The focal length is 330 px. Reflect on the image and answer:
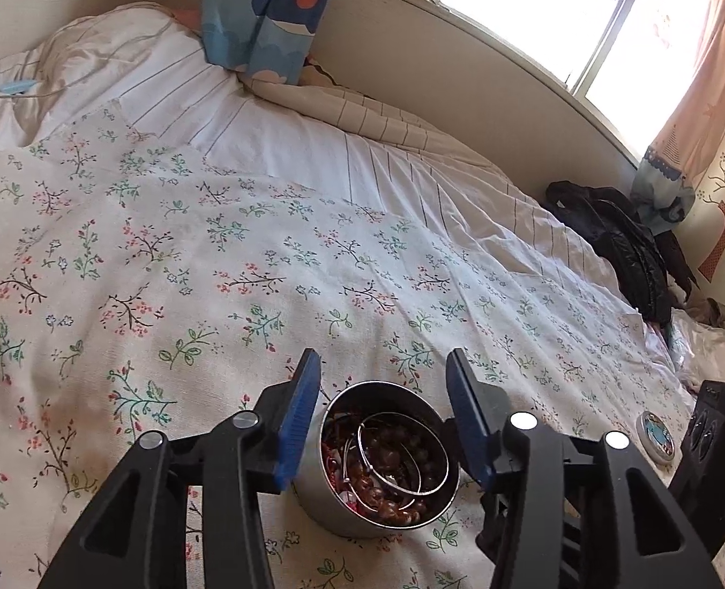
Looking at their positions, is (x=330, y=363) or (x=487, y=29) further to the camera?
(x=487, y=29)

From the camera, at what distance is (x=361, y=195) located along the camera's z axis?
51.1cm

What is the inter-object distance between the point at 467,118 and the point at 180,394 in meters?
1.036

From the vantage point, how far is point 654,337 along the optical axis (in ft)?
2.012

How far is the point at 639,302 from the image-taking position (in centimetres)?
68.0

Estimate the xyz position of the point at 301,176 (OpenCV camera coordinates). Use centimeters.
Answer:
(-9.7, -18.3, 48.6)

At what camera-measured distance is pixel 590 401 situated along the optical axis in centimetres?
32.1

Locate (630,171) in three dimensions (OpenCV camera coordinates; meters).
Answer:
(1.116, -0.497, 0.965)

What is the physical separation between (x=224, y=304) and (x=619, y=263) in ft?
3.163

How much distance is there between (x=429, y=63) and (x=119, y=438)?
1.052 m

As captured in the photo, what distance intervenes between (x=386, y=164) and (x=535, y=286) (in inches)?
14.81

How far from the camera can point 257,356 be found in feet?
0.723

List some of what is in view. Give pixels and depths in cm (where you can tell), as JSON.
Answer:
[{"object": "round metal tin", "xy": [329, 506], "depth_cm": 14.6}, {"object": "small round lid", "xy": [656, 437]}, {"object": "brown bead bracelet", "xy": [388, 471]}, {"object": "black jacket", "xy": [619, 241], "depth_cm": 73.1}]

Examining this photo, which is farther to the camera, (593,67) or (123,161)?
(593,67)

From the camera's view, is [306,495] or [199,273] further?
[199,273]

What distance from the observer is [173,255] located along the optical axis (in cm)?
24.9

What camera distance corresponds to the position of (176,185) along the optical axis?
0.316 m

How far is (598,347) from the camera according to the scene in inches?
18.20
